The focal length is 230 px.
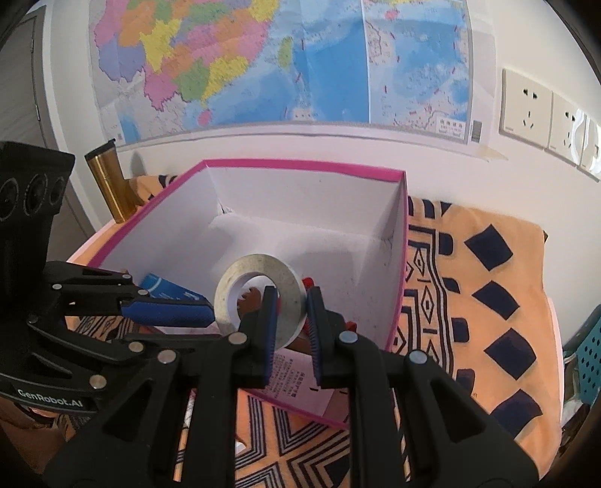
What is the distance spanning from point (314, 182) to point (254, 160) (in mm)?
88

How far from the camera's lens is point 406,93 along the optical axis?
8.35 inches

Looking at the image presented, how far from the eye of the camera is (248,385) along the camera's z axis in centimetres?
6.8

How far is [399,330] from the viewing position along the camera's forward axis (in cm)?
20.7

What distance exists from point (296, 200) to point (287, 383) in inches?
8.96

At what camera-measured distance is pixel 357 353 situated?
0.234 feet

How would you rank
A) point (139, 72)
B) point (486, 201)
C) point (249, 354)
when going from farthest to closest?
1. point (139, 72)
2. point (486, 201)
3. point (249, 354)

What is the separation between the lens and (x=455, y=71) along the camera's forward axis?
6.41 inches

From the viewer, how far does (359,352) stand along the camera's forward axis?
0.072 metres

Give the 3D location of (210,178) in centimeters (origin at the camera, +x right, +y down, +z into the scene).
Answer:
(-13.3, -9.4, 35.3)

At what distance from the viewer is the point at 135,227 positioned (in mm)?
243

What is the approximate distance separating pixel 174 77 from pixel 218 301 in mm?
416

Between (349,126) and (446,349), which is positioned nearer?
(446,349)

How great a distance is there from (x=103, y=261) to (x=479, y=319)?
17.22 inches

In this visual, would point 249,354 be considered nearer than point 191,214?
Yes

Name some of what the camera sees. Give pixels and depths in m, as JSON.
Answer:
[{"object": "gold tumbler", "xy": [109, 184], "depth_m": 0.402}, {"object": "orange patterned cloth", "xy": [470, 300], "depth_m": 0.208}]

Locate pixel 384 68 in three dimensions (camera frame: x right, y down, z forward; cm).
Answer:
(10.9, -19.7, 20.3)

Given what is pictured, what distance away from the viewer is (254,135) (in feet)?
1.113
